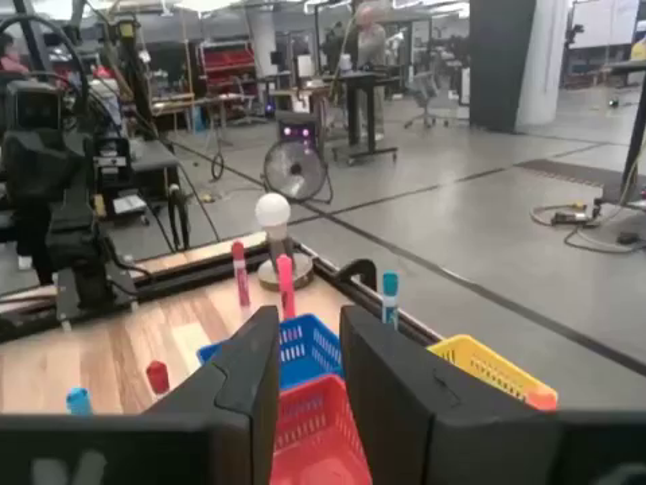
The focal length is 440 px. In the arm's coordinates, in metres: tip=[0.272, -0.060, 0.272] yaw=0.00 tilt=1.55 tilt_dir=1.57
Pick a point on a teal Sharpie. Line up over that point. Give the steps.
Teal Sharpie: at (389, 278)
Where the gripper would land: below the image
Offset right in the image ≈ 0.120 m
Offset up in the image ≈ 0.353 m
Image right, in the arm's axes = (cos(yaw), sin(yaw)) = (cos(0.00), sin(0.00)) = (1.000, 0.000)
Image up, in the arm's axes = (-sin(yaw), cos(yaw)) = (0.000, 1.000)
Move = offset right × image right + offset up × image up = 0.120 × (1.000, 0.000) + 0.353 × (0.000, 1.000) = (0.120, 0.353) m
New position = tip + move = (0.272, -0.060) + (0.120, 0.353) = (0.392, 0.293) m
Length of the move = √(0.120² + 0.353²) = 0.373 m
Lined up before the move (within 0.02 m)? 0.373 ≥ 0.02, so no
